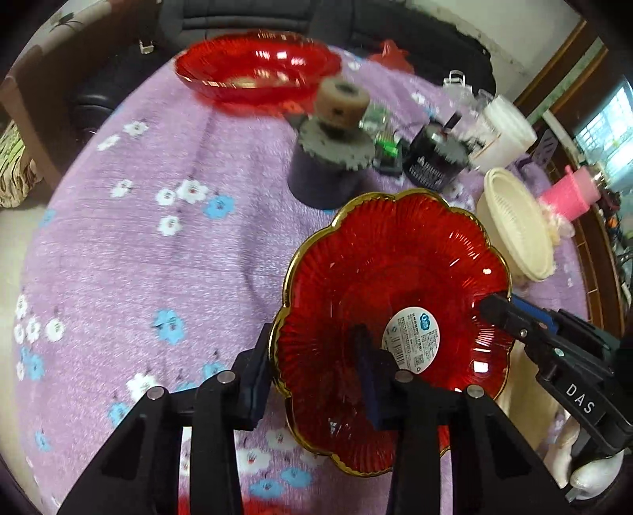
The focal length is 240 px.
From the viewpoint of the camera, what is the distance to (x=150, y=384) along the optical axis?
0.392 feet

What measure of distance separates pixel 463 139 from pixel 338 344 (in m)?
0.240

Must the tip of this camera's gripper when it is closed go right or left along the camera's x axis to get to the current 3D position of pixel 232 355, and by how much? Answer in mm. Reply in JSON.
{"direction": "left", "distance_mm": 52}

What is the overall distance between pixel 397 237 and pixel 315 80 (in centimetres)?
20.1

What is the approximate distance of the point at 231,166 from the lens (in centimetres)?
18.6

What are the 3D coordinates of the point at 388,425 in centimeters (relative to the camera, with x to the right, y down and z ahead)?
(2.4, 5.2, 6.4)

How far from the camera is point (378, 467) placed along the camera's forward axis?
9.1cm

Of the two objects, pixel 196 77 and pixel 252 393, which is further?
pixel 196 77

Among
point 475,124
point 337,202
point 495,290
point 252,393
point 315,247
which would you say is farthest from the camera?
point 475,124

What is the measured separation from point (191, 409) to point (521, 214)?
0.389 m

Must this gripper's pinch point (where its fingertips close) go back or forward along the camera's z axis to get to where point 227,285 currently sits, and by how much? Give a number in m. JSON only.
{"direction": "forward", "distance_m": 0.023}

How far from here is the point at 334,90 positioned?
0.119 m

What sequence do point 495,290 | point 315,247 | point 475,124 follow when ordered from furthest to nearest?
point 475,124, point 495,290, point 315,247

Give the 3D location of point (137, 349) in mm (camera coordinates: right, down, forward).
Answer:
(-119, 55, 124)

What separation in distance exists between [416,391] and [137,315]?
0.167 m

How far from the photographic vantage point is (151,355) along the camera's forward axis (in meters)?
0.126

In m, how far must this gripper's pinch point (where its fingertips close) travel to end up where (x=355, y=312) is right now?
0.027

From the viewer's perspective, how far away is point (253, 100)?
203 mm

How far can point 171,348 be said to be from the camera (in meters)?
0.132

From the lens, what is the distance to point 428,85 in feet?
1.064

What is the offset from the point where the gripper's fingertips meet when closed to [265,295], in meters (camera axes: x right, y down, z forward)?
(-0.033, -0.016, 0.026)

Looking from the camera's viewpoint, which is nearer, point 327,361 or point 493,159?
point 327,361

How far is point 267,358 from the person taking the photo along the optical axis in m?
0.092

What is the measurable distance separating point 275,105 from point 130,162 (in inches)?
6.32

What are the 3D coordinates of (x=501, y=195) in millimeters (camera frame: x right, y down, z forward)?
(244, -93, 241)

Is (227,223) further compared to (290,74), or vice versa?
(290,74)

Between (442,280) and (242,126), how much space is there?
0.735ft
